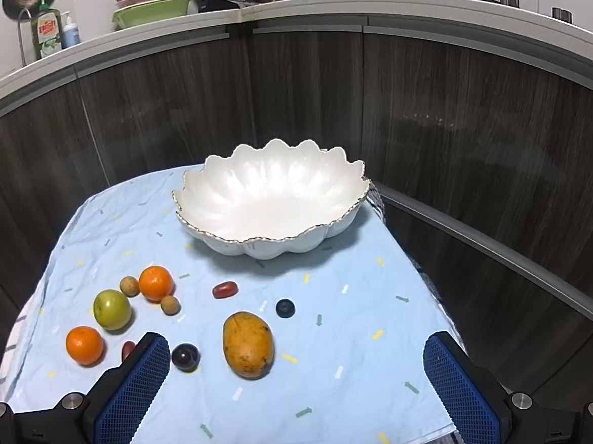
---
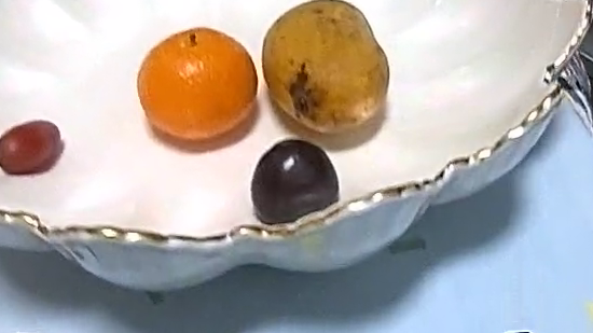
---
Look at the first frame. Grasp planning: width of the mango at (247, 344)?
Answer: 0.048 meters
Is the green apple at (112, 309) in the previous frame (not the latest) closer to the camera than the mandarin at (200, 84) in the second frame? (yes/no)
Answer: No
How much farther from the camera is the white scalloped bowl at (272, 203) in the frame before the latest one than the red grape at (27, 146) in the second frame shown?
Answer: 0.266 meters
